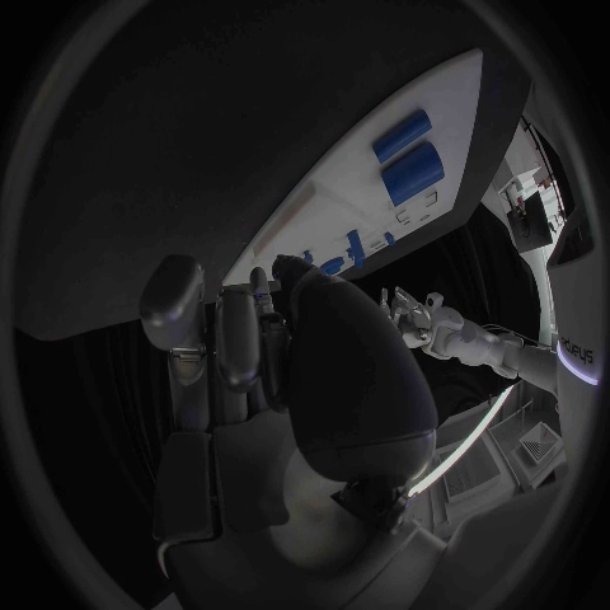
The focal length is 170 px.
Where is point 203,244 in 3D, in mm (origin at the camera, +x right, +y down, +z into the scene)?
(-107, -53, 171)

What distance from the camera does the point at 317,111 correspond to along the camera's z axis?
84mm

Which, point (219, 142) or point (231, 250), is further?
point (231, 250)

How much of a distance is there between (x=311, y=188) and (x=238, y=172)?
2.49 inches

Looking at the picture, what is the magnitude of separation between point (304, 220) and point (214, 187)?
0.093 meters

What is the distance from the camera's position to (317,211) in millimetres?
163

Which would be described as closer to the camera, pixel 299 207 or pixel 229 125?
pixel 229 125

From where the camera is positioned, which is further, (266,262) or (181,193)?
(266,262)

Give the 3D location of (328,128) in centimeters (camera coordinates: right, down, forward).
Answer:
(2.1, -10.1, 9.9)

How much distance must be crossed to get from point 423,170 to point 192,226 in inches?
8.72

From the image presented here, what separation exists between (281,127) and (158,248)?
14.7cm

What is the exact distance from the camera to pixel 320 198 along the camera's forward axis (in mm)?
144

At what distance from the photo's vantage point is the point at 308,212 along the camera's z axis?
0.159 metres

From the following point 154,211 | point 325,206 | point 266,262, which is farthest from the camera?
point 266,262

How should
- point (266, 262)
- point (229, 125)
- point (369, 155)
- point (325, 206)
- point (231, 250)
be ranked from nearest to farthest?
point (229, 125) < point (369, 155) < point (325, 206) < point (231, 250) < point (266, 262)

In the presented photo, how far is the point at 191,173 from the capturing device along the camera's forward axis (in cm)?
9.1

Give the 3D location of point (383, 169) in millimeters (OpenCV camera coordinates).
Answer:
(86, -111, 144)

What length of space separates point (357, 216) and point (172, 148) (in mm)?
207

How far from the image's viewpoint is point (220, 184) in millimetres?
112

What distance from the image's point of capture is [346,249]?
36.2cm

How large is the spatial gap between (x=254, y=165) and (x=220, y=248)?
0.108 meters

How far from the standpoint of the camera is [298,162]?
0.121 meters

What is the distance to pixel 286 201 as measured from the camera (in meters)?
0.154
